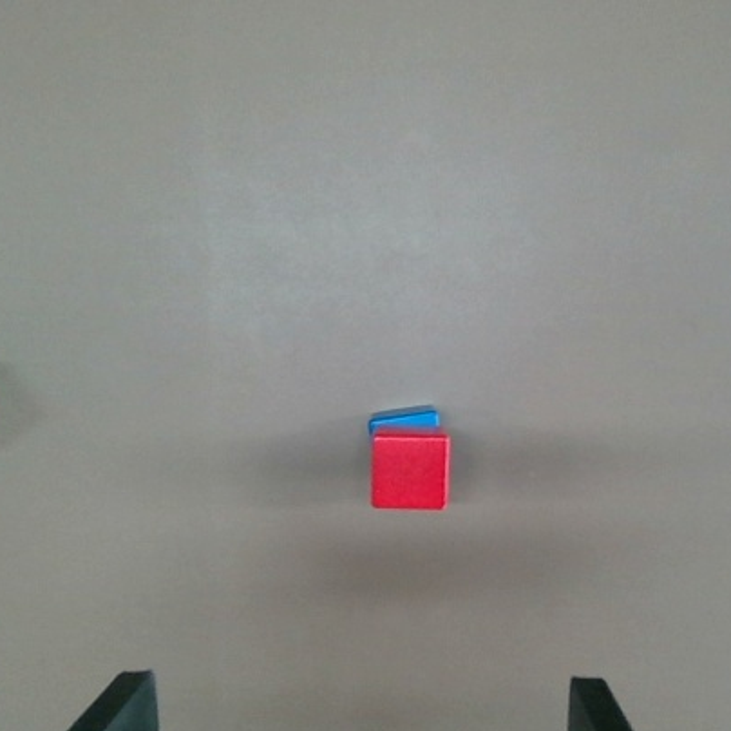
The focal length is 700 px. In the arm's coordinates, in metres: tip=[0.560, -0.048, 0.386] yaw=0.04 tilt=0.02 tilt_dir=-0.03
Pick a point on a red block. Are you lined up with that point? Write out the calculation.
Red block: at (408, 456)
Where the gripper would land: (385, 477)
Offset right in the image ~ 0.015 m
Offset up in the image ~ 0.013 m
Image right, in the arm's axes = (cos(yaw), sin(yaw)) = (cos(0.04), sin(0.04)) = (0.999, 0.040)
Image up, in the arm's axes = (-sin(yaw), cos(yaw)) = (-0.040, 0.999)
Move = offset right * image right + offset up * image up = 0.015 * (0.999, 0.040) + 0.013 * (-0.040, 0.999) = (0.014, 0.014) m
Goal = tip + move = (0.560, -0.048) + (0.014, 0.014) = (0.574, -0.034) m
Distance to move = sqrt(0.014**2 + 0.014**2) = 0.01980 m
Lined up (within 0.02 m)? 0.01980 < 0.02, so yes
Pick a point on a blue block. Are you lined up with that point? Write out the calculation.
Blue block: at (408, 417)
Where the gripper would land: (385, 477)
Offset right in the image ~ 0.016 m
Offset up in the image ~ 0.034 m
Image right, in the arm's axes = (cos(yaw), sin(yaw)) = (cos(0.04), sin(0.04)) = (0.999, 0.040)
Image up, in the arm's axes = (-sin(yaw), cos(yaw)) = (-0.040, 0.999)
Move = offset right * image right + offset up * image up = 0.016 * (0.999, 0.040) + 0.034 * (-0.040, 0.999) = (0.015, 0.035) m
Goal = tip + move = (0.560, -0.048) + (0.015, 0.035) = (0.575, -0.013) m
Distance to move = sqrt(0.015**2 + 0.035**2) = 0.038 m
Lined up (within 0.02 m)? 0.038 >= 0.02, so no
